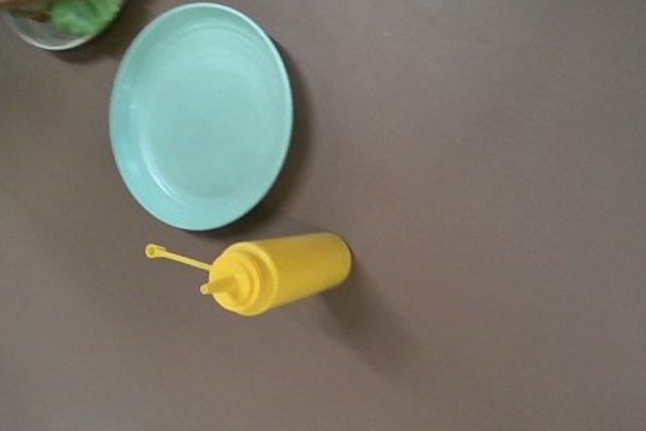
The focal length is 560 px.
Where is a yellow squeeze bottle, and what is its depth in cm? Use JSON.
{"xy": [259, 274], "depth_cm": 34.4}
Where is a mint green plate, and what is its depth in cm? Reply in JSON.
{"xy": [201, 106], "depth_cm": 52.1}
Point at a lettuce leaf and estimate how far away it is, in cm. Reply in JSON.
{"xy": [84, 13], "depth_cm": 53.2}
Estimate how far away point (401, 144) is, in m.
0.45
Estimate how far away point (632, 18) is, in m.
0.37
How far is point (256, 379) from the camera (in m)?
0.53
